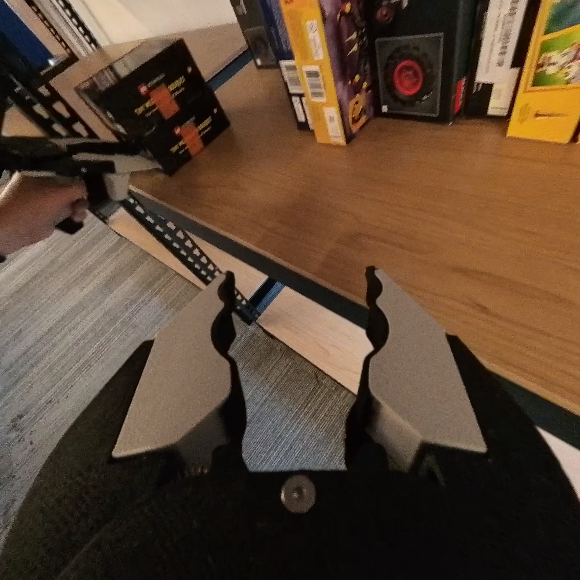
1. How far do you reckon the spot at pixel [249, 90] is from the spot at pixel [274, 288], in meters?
0.653m
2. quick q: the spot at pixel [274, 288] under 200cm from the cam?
Yes
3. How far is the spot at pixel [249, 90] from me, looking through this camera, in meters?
0.520m
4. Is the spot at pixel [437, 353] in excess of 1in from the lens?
Yes
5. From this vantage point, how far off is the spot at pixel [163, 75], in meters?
0.379m
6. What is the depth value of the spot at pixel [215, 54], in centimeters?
71.6cm
